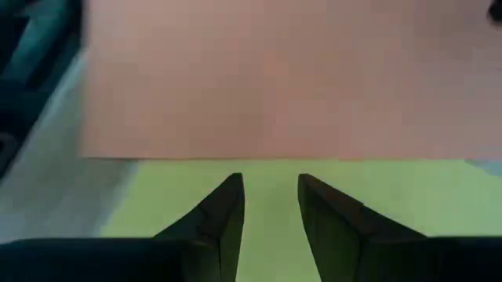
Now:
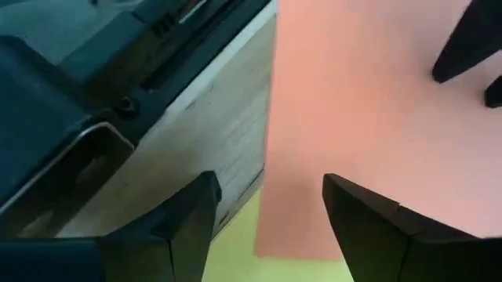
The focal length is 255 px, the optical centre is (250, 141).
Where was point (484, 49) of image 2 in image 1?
out of view
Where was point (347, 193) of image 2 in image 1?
on the gripper
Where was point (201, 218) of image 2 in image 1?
on the gripper
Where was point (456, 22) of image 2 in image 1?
out of view
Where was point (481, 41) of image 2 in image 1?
out of view
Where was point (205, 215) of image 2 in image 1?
on the gripper
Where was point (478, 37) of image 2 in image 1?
out of view
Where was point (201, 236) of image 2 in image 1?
on the gripper
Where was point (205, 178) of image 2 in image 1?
on the gripper
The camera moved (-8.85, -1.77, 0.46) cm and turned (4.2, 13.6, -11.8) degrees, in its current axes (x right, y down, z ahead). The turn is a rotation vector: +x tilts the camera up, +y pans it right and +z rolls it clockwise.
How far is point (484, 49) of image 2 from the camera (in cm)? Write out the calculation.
Match in image 1: out of view, so can't triangulate
Depth ~ 12.6 cm
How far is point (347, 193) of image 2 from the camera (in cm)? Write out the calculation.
Match in image 1: it moves with the camera, so can't triangulate
Depth ~ 8.5 cm
